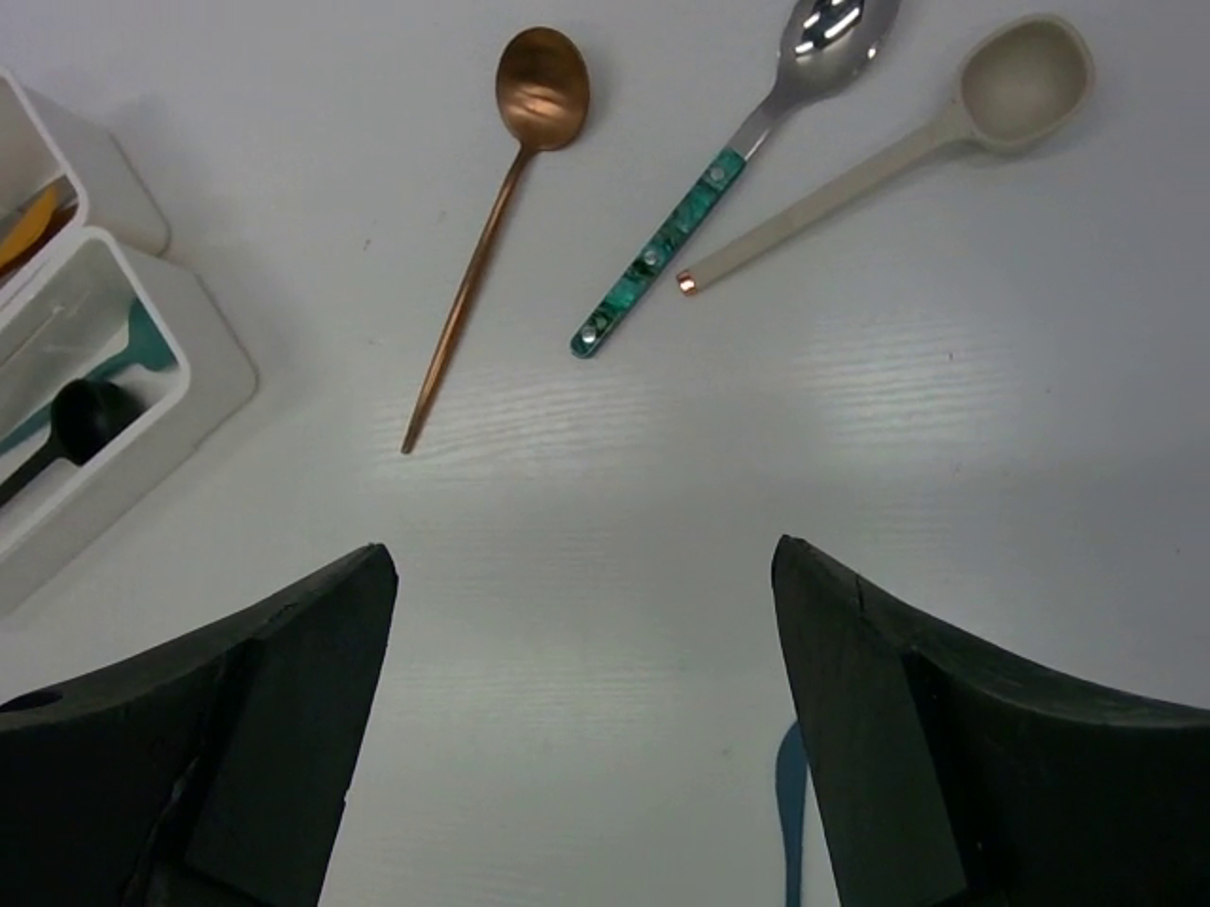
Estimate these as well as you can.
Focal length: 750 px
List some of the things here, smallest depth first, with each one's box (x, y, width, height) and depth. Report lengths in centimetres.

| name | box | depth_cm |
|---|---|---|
| beige measuring spoon | [679, 15, 416, 280] | 29.2 |
| teal plastic utensil | [571, 0, 331, 359] | 30.7 |
| copper spoon | [403, 26, 187, 428] | 33.7 |
| dark blue utensil | [775, 724, 32, 183] | 34.6 |
| white plastic bin | [0, 229, 255, 385] | 39.0 |
| black spoon | [0, 380, 142, 126] | 40.2 |
| white plastic bin | [0, 68, 168, 240] | 40.6 |
| teal plastic utensil | [0, 300, 176, 155] | 40.7 |

